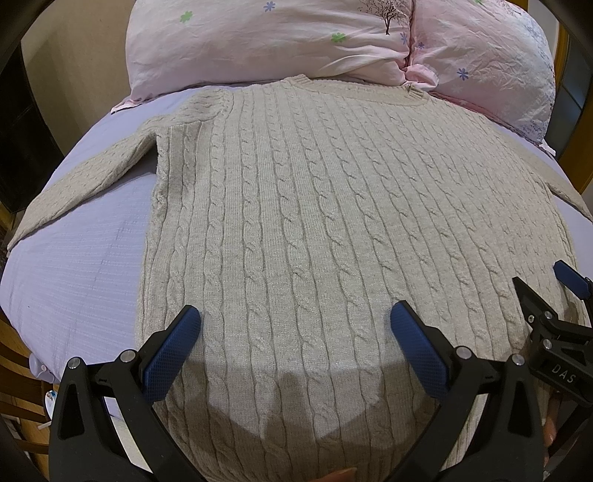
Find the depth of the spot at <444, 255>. 0.123 meters
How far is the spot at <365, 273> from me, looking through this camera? 0.121 meters
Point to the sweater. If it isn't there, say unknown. <333, 222>
